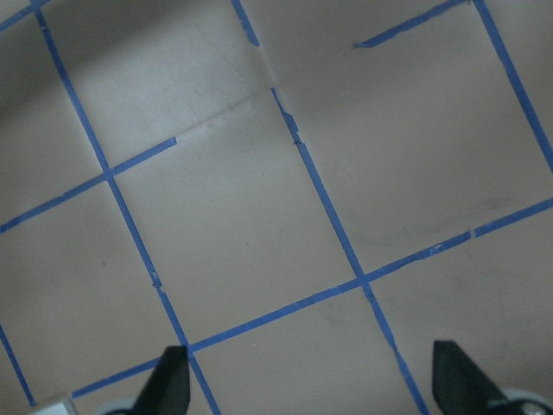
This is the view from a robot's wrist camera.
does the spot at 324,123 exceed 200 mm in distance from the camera yes
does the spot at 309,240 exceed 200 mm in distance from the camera yes
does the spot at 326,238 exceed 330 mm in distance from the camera yes
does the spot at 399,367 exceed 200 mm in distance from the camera yes
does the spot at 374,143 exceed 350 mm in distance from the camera yes
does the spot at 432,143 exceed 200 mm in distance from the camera yes
